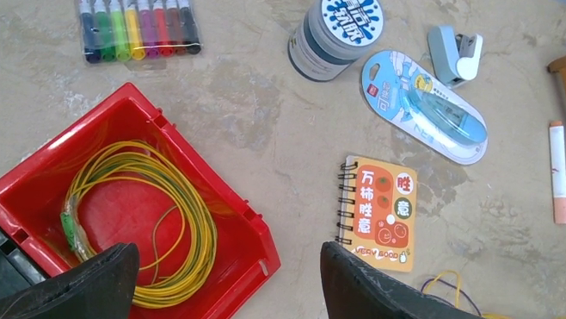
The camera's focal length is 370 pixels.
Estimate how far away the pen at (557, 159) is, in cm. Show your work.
Actual size ≈ 12.1 cm
Edges: (556, 122), (561, 223)
Size in pixels = √((561 − 556)² + (223 − 122)²) = 101 px
Distance from the camera = focal length × actual size / size in pixels = 370 × 12.1 / 101 = 44.3 cm
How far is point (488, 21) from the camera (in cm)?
44.4
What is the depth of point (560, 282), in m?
0.42
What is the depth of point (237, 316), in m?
0.33
